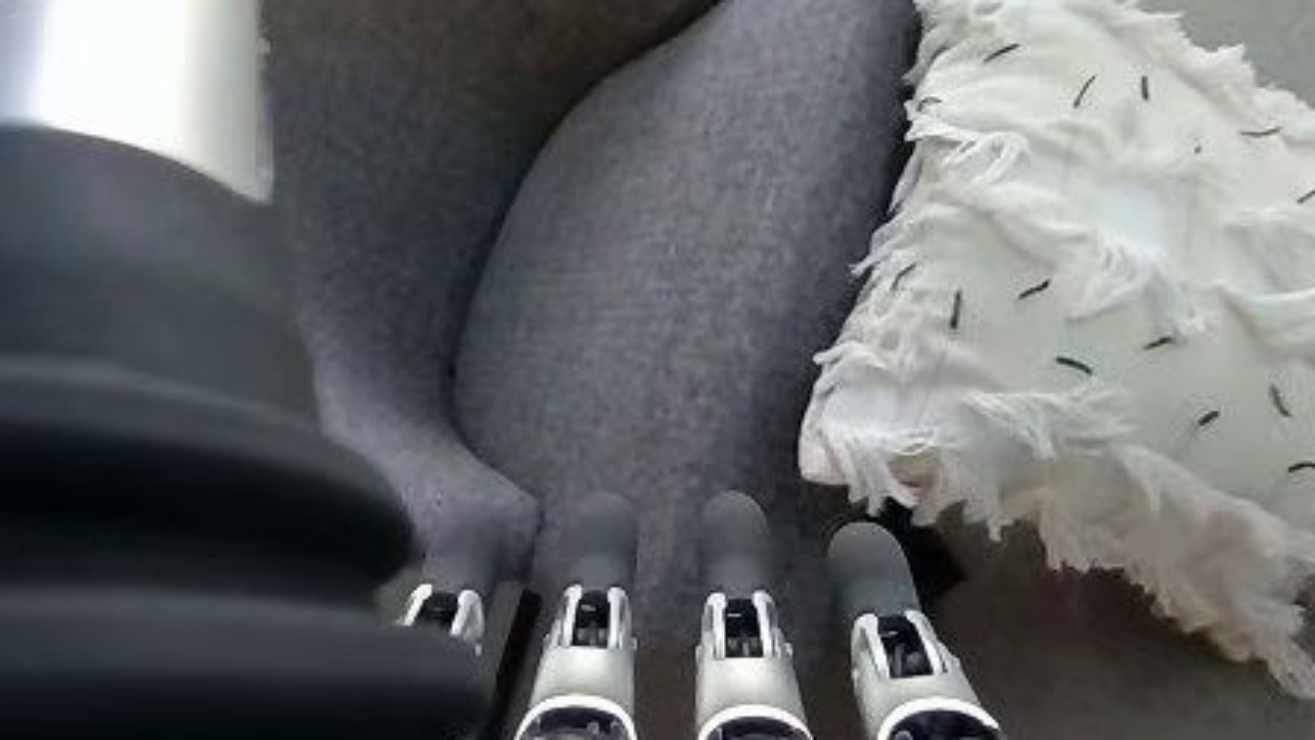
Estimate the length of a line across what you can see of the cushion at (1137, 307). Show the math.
True size ≈ 35.4 cm
Edges: (1039, 528), (1246, 64)
Size in pixels = √((1246 - 1039)² + (528 - 64)²) = 508 px
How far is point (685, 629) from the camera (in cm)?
61.1
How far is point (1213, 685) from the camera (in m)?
0.683
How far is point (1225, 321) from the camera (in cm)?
56.2
